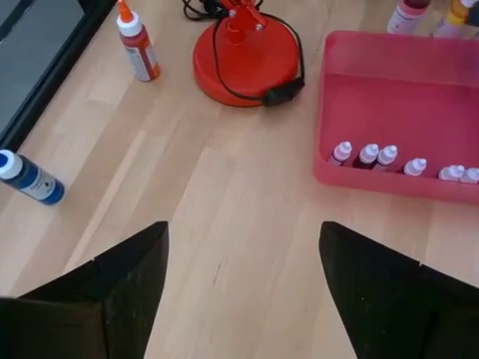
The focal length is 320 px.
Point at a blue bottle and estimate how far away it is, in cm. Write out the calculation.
Position in the image: (27, 177)
Opposite edges: (14, 187), (29, 159)
Size in the image = √((29 − 14)² + (187 − 159)²) = 32 px
Actual size ≈ 3.4 cm
Distance from the camera = focal length × actual size / size in the image = 320 × 3.4 / 32 = 34.0 cm
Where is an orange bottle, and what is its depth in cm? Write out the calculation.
Position in the image: (136, 42)
Opposite edges: (123, 45), (147, 35)
Size in the image = √((147 − 123)² + (45 − 35)²) = 26 px
Actual size ≈ 3.4 cm
Distance from the camera = focal length × actual size / size in the image = 320 × 3.4 / 26 = 41.8 cm
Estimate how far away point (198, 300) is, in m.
0.353
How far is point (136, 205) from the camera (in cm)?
39.8
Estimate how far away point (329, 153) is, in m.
0.408
